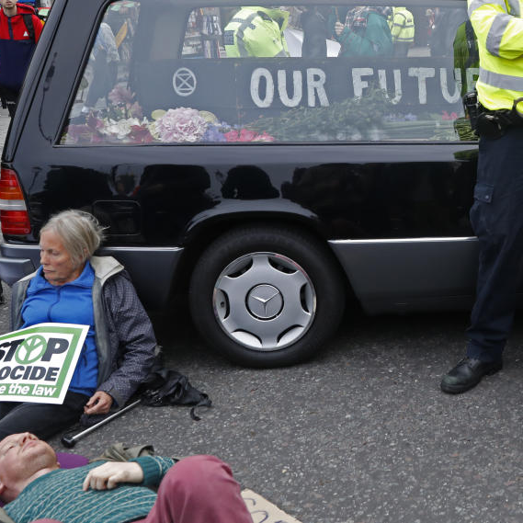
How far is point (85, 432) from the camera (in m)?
3.186
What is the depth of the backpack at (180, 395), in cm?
346.1
